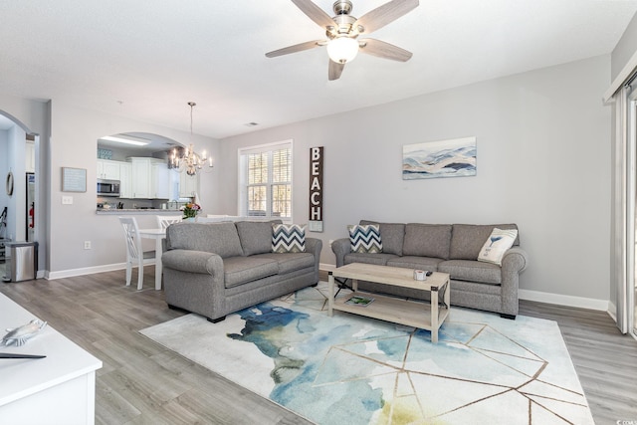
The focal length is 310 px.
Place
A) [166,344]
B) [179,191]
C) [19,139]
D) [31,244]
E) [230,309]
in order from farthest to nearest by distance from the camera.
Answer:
1. [179,191]
2. [19,139]
3. [31,244]
4. [230,309]
5. [166,344]

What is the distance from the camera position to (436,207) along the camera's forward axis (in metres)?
4.07

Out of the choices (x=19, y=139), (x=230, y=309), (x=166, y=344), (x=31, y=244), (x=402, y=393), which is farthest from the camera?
(x=19, y=139)

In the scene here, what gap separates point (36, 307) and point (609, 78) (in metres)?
6.27

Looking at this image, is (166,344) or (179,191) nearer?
(166,344)

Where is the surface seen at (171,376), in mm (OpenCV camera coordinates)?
(-907, 1015, 1897)

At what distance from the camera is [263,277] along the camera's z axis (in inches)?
125

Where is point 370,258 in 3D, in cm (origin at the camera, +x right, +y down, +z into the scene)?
(62, 54, 365)

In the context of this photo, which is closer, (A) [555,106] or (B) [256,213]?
(A) [555,106]

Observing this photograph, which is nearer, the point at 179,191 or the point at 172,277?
the point at 172,277

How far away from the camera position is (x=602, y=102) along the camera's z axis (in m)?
3.08

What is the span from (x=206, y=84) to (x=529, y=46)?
349cm

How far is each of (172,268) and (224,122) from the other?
3.33 metres

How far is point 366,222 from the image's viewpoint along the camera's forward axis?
4.34 metres

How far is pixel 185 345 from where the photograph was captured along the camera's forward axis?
2.30m

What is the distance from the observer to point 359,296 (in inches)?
121

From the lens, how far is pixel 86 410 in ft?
3.47

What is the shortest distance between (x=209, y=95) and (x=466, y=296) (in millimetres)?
3961

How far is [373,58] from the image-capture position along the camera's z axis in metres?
3.14

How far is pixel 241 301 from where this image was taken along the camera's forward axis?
293cm

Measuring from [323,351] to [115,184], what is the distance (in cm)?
738

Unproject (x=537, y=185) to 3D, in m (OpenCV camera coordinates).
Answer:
(2.44, -0.30, 3.42)

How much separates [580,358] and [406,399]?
140 centimetres
